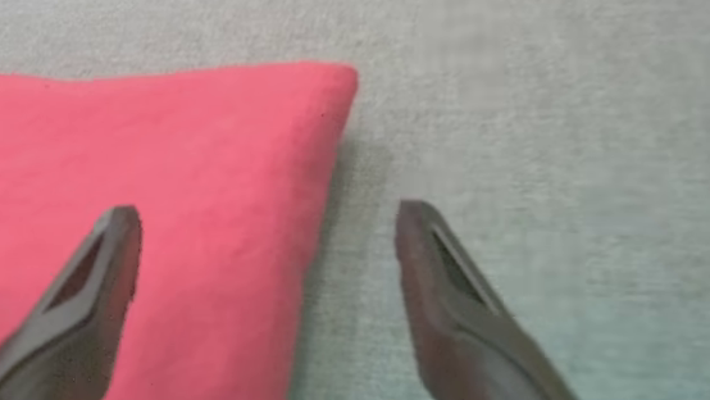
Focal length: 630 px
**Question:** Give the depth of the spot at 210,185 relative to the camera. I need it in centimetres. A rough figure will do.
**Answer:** 14 cm.

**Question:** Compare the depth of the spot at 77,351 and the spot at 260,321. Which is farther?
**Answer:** The spot at 260,321.

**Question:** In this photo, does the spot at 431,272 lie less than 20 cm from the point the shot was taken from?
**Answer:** Yep.

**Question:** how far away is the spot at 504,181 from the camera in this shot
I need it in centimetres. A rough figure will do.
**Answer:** 16 cm.

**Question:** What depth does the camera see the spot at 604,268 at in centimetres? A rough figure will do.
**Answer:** 15 cm.

